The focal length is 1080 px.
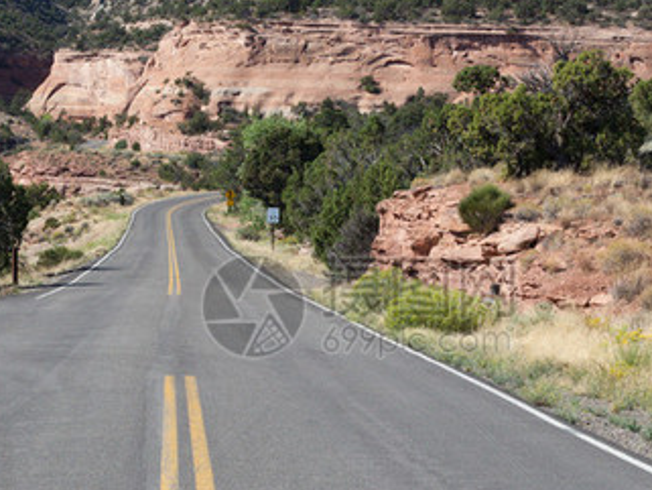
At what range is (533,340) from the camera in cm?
1884

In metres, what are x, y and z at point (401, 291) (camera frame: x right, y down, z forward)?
(1.85, 1.16, 26.39)

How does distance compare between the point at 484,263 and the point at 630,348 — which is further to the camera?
the point at 484,263

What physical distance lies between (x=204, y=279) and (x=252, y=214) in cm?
3243

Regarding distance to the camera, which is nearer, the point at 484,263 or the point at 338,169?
the point at 484,263

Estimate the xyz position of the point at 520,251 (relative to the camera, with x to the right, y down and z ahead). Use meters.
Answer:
(4.98, 0.17, 27.44)

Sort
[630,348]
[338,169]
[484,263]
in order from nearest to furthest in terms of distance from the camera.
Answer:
[630,348]
[484,263]
[338,169]

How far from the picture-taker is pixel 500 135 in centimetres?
3526

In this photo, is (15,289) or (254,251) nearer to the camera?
(15,289)

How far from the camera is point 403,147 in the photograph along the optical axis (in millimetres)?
46774

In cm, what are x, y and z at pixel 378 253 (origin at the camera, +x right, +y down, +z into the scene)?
(180, 30, 3660)

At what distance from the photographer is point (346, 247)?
3896 cm

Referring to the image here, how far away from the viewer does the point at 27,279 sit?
46.7 m

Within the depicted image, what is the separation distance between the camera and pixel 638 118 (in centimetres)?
3256

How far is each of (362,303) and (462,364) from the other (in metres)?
10.6

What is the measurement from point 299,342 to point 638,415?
8.74 meters

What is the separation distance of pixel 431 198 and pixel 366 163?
16.1m

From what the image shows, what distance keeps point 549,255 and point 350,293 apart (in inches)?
306

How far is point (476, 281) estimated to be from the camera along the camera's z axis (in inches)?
1146

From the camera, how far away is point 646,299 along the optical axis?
2260 centimetres

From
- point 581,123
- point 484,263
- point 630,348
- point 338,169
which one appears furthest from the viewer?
point 338,169

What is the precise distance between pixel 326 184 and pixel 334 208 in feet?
31.2

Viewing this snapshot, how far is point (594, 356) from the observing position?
16369mm
